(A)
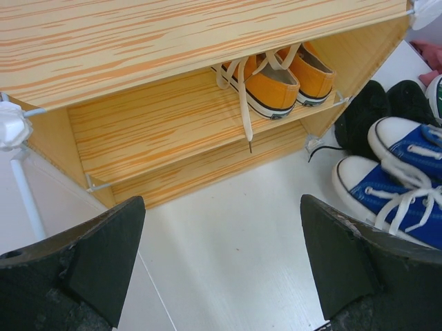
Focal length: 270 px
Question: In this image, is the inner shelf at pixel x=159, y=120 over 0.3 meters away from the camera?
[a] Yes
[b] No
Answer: [a]

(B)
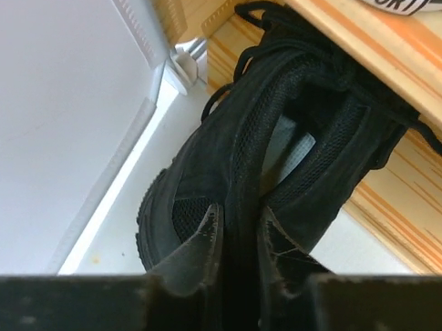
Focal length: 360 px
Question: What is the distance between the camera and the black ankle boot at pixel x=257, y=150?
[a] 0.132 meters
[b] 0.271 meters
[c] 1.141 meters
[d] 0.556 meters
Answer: [a]

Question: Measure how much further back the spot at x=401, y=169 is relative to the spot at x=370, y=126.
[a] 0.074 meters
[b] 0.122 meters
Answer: [a]

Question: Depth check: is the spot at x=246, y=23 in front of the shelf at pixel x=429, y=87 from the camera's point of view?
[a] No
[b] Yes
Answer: [a]

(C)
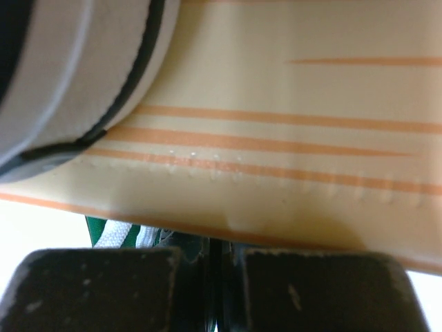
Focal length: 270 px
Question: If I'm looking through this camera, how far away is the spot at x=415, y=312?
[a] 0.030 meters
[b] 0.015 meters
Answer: [a]

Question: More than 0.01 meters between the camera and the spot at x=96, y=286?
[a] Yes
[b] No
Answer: [a]

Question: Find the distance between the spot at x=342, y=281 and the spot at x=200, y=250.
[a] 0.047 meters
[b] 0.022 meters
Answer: [a]

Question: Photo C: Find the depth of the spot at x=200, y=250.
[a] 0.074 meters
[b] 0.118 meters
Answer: [a]

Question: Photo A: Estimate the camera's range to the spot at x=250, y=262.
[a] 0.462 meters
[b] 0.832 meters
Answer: [a]

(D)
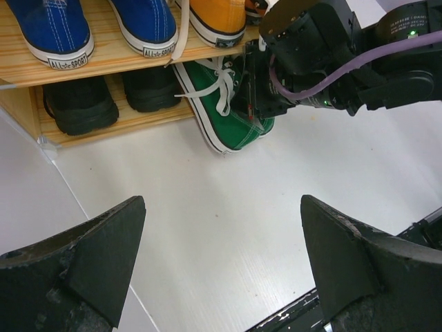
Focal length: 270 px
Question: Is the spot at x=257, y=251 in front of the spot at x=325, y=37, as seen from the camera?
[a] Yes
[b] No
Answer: [b]

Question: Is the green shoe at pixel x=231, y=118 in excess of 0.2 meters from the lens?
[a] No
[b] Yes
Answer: [b]

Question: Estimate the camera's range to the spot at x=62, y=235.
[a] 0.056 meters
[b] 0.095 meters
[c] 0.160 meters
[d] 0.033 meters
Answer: [b]

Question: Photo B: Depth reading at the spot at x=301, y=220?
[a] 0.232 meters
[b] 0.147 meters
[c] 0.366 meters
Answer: [b]

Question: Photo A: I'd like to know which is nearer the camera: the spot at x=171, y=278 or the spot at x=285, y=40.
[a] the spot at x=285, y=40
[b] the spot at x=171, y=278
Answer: [a]

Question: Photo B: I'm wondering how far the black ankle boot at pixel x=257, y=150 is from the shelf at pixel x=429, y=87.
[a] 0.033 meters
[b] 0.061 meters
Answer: [b]

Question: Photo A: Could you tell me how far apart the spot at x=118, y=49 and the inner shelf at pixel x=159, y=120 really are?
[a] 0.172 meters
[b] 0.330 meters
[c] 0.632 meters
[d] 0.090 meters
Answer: [a]

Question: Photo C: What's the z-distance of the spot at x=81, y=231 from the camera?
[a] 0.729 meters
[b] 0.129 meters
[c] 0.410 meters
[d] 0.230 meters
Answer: [d]

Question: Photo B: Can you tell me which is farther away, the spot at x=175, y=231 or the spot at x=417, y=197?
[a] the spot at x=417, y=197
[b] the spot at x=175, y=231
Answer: [a]

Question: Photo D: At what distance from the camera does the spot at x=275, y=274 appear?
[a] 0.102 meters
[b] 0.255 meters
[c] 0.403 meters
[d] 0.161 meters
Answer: [c]

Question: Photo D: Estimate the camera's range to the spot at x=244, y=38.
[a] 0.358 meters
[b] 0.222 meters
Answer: [a]

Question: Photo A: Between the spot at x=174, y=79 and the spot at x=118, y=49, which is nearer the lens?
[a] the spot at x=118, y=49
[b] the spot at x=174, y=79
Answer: [a]

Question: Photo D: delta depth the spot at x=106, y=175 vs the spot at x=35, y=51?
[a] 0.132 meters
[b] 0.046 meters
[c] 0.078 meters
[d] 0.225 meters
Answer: [a]

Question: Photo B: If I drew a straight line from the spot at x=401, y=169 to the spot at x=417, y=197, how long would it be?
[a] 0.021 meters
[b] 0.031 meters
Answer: [a]

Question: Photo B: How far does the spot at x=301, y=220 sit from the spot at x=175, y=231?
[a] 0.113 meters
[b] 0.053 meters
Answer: [b]

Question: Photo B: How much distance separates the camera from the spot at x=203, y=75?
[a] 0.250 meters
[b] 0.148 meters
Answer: [a]

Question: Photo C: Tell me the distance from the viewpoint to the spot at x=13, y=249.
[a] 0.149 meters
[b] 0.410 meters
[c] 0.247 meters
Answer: [c]

